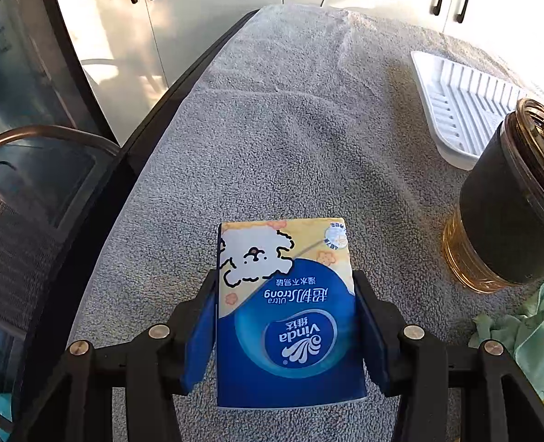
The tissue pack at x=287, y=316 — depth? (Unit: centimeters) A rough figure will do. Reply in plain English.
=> From the lens, the tissue pack at x=287, y=316 is about 10 centimetres away.
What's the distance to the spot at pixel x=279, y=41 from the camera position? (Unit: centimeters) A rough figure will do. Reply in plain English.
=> The scene depth at the spot at pixel x=279, y=41 is 34 centimetres.
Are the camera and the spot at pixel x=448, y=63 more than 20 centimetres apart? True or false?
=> True
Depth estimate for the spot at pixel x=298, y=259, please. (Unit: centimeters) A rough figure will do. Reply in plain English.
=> The distance from the camera to the spot at pixel x=298, y=259 is 11 centimetres.
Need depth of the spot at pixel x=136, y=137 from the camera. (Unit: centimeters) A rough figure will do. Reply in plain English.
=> The spot at pixel x=136, y=137 is at a depth of 25 centimetres.
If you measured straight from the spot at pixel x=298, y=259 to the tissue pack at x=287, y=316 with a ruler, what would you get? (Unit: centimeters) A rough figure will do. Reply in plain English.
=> A string stretched from the spot at pixel x=298, y=259 to the tissue pack at x=287, y=316 would measure 2 centimetres.
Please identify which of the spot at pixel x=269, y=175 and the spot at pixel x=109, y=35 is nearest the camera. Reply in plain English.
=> The nearer to the camera, of the spot at pixel x=269, y=175 and the spot at pixel x=109, y=35, is the spot at pixel x=269, y=175.
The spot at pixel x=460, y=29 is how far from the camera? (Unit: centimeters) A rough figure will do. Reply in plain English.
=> In camera coordinates, the spot at pixel x=460, y=29 has a depth of 43 centimetres.
